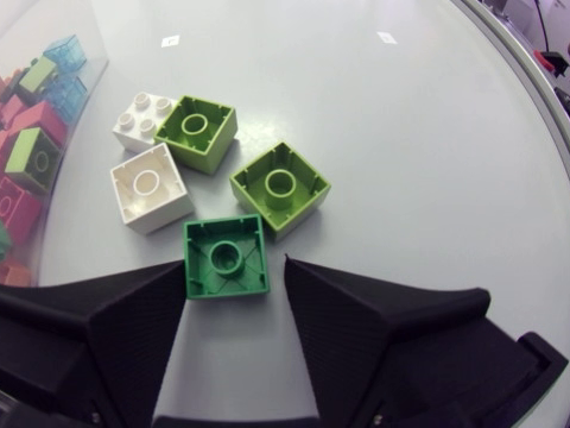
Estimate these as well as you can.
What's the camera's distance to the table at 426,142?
That's 15.7 centimeters.
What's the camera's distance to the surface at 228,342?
That's 10.9 centimeters.
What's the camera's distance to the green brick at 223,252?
That's 11.1 centimeters.
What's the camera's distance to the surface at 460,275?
That's 12.8 centimeters.
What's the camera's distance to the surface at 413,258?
That's 13.0 centimeters.
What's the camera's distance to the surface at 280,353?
That's 11.0 centimeters.
